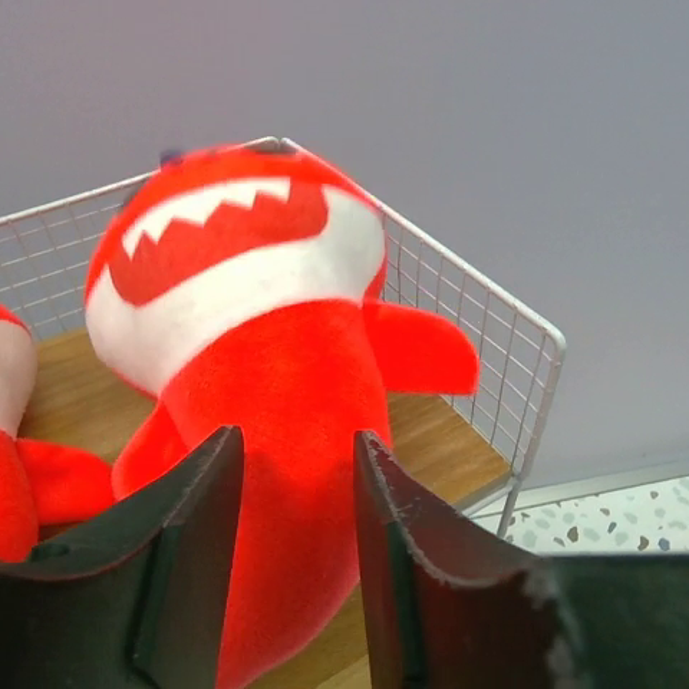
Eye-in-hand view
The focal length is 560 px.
The remaining forward travel before the fingers are even with the red shark at (247, 287) is 46 mm.
To grasp the red shark at (247, 287), the jaws have to slide left.
